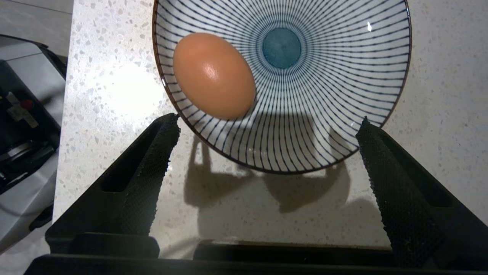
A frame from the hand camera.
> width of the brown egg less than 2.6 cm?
No.
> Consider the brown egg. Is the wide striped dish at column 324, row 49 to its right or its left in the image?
Right.
